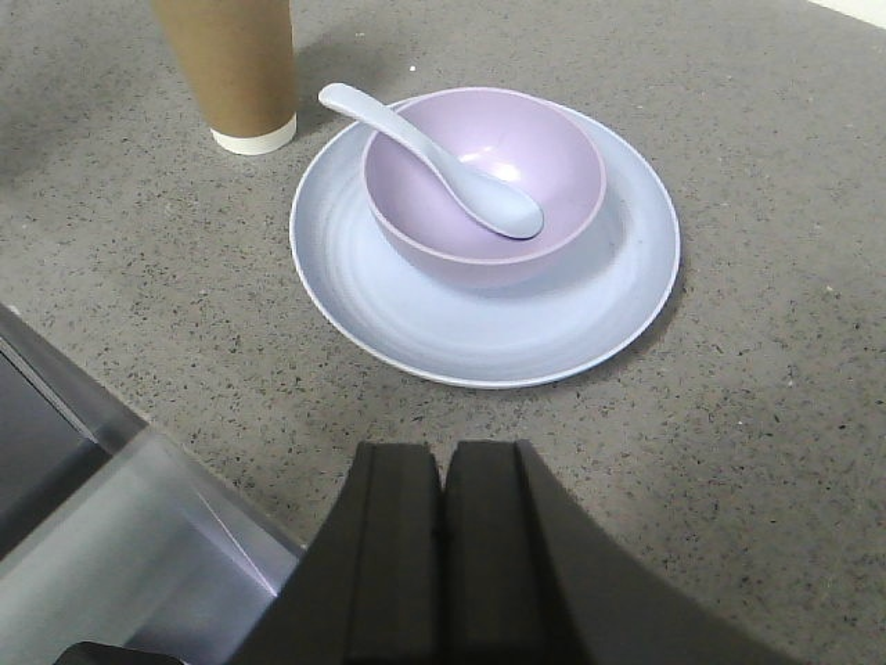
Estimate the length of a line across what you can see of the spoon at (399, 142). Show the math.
Real size ≈ 14.8 cm
Edges: (320, 93), (539, 231)
Apparent size = √((539 − 320)² + (231 − 93)²) = 259 px
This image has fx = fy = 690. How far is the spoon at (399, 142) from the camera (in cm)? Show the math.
Distance from the camera = focal length × real size ÷ apparent size = 690 × 14.8 ÷ 259 = 39.4 cm
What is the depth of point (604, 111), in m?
0.50
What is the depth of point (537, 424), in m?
0.35
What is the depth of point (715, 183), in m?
0.46
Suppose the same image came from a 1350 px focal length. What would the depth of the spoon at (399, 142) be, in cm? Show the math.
Distance from the camera = focal length × real size ÷ apparent size = 1350 × 14.8 ÷ 259 = 77.1 cm
